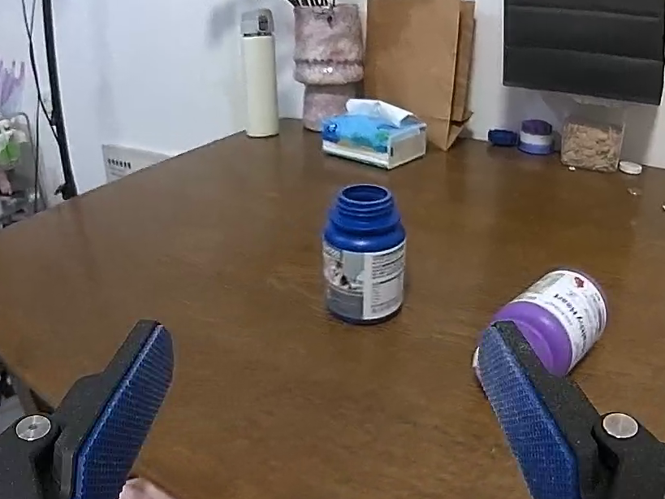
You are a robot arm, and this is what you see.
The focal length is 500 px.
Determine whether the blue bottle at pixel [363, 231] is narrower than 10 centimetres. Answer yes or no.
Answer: Yes.
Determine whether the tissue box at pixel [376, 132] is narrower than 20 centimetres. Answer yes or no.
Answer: Yes.
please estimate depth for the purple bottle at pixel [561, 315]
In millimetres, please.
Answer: 285 millimetres.
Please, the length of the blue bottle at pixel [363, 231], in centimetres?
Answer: 10.7 centimetres.
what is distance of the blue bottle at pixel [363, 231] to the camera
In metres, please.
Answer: 0.355 metres.
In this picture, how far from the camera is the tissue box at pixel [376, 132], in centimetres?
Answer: 73.0 centimetres.
